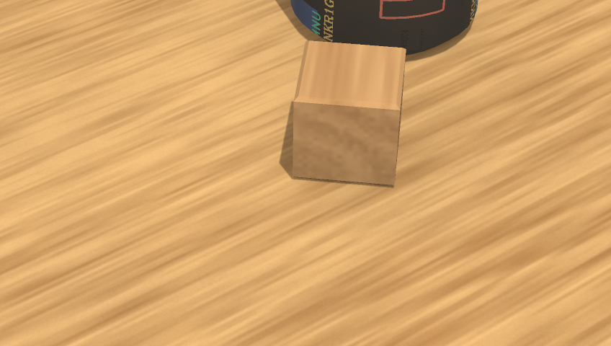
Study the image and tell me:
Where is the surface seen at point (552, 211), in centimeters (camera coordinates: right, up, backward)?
(7.9, -1.2, -44.3)

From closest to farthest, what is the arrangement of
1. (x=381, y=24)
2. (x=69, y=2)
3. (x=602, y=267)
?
(x=602, y=267) → (x=381, y=24) → (x=69, y=2)

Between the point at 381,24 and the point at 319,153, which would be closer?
the point at 319,153

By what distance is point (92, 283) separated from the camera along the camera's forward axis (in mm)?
415

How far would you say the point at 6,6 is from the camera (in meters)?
0.53

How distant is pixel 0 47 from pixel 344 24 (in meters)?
0.13

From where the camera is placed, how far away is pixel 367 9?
488 millimetres

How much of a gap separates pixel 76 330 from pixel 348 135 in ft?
0.35

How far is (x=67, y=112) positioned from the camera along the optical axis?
0.48m

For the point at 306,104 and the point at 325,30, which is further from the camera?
the point at 325,30

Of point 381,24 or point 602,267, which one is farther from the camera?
point 381,24

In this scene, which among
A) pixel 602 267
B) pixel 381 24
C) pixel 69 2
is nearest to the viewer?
pixel 602 267

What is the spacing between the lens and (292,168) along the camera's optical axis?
450 millimetres

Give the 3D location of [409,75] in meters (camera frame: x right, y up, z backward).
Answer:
(0.038, 0.035, -0.499)

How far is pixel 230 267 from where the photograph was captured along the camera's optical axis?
0.42 meters

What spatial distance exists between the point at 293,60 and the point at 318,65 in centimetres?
6.0

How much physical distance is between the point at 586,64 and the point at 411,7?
7.0 centimetres

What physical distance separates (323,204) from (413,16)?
87 mm

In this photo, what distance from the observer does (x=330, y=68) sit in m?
0.44

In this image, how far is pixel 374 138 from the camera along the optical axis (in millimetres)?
438

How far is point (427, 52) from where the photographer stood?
510 millimetres

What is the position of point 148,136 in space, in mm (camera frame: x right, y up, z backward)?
(-53, 12, -469)
